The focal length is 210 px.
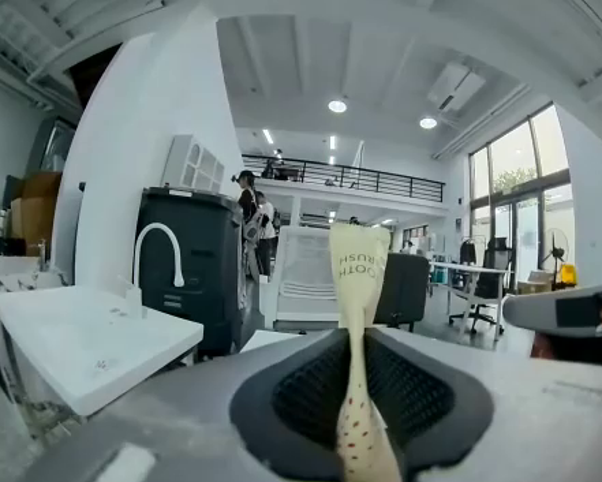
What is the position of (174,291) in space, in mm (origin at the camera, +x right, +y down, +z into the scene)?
(-680, 271, 1057)

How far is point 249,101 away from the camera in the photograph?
227.54 inches

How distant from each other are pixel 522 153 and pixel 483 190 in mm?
1397

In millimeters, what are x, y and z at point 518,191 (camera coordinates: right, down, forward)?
(4421, -960, 2720)

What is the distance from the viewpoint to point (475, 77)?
243.5 cm

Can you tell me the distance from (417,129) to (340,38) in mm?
3517

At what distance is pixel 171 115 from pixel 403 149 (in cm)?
593.0

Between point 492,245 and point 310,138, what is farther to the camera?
point 310,138

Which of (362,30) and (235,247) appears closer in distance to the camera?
(235,247)

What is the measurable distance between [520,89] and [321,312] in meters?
5.053

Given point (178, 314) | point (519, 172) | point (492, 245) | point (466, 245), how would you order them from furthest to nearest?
point (466, 245), point (519, 172), point (492, 245), point (178, 314)

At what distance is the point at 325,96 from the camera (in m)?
5.411

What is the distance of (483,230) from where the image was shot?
12.548 feet

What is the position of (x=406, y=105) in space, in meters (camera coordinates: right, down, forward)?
(2.758, -3.761, 4.473)

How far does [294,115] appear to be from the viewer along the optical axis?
574.1 centimetres

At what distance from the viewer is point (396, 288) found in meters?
1.009

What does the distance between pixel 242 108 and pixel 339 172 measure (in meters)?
3.727

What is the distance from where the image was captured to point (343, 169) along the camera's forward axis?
602.4cm

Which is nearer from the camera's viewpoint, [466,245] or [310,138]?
[466,245]

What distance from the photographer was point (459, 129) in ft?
12.988

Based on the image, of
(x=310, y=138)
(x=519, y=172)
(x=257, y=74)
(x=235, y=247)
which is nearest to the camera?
(x=235, y=247)

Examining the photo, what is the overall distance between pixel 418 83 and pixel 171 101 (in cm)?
514.4

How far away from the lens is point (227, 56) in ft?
14.889
